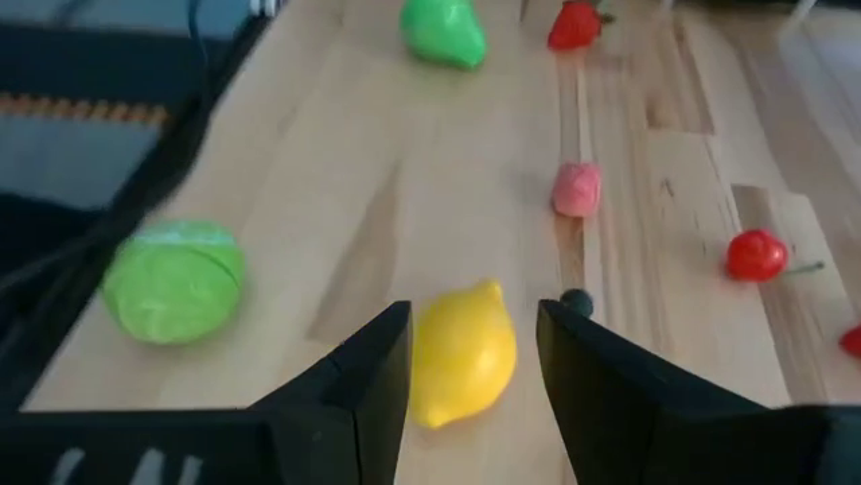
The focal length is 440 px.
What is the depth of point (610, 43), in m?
0.327
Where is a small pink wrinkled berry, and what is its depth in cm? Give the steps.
Location: (579, 177)
Opposite edges: (576, 163), (576, 216)
Apparent span = 216 − 163 = 53 px
Physical span ≈ 2.7 cm
Distance from the camera = focal length × physical span ÷ apparent span = 440 × 2.7 ÷ 53 = 22.4 cm
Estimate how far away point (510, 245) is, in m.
0.225
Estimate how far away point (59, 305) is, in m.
0.197
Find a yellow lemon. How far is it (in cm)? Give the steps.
Location: (464, 342)
Opposite edges: (463, 290), (463, 416)
Apparent span = 416 − 290 = 126 px
Physical span ≈ 4.6 cm
Distance from the camera = focal length × physical span ÷ apparent span = 440 × 4.6 ÷ 126 = 16.1 cm
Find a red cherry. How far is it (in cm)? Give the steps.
Location: (758, 255)
Opposite edges: (757, 229), (757, 280)
Apparent span = 280 − 229 = 51 px
Physical span ≈ 2.5 cm
Distance from the camera = focal length × physical span ÷ apparent span = 440 × 2.5 ÷ 51 = 21.6 cm
